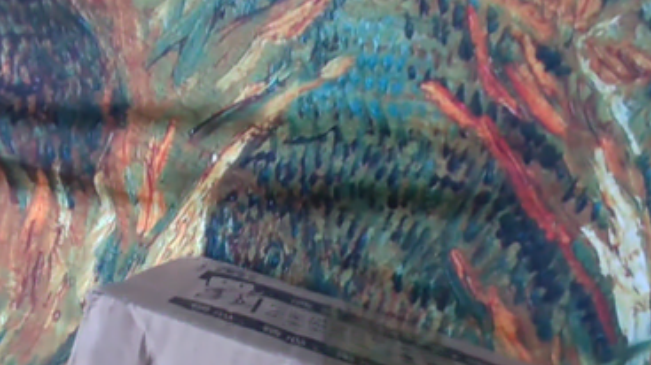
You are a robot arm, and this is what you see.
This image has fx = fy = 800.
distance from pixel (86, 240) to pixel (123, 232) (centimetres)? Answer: 2.0 centimeters.
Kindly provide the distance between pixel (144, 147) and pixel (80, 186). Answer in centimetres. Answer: 4.0 centimeters.
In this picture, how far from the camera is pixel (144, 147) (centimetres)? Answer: 37.9 centimeters.
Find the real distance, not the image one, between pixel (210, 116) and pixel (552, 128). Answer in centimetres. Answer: 15.9 centimeters.
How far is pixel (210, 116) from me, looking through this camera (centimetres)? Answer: 38.4 centimeters.
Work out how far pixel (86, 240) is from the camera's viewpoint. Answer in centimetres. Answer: 39.2 centimeters.
